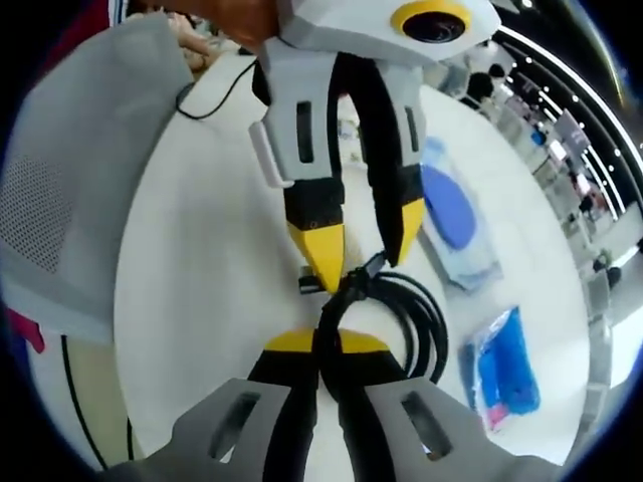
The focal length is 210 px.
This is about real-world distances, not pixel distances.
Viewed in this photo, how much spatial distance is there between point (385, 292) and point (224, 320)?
0.362 feet

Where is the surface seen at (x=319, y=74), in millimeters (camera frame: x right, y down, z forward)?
(-2, -67, 69)

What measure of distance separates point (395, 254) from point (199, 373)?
0.150m

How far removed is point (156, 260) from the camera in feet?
0.403

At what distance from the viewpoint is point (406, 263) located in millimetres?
176

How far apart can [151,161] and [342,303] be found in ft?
0.779

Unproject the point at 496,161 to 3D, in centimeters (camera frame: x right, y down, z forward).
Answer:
(46.9, -20.8, 41.8)

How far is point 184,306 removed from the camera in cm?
11.5

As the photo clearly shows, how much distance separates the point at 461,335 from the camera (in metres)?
0.151

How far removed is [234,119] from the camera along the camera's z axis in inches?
8.74

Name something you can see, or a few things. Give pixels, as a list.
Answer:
- blue packet [499, 367]
- clear bag [449, 212]
- cable [422, 321]

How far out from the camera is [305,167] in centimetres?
8.4

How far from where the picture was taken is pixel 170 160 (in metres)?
0.170

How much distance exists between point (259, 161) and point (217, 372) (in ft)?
0.408

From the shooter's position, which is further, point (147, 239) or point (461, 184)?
point (461, 184)

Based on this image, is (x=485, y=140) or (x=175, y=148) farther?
(x=485, y=140)

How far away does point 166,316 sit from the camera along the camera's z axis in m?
0.107

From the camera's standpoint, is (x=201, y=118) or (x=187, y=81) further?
(x=187, y=81)
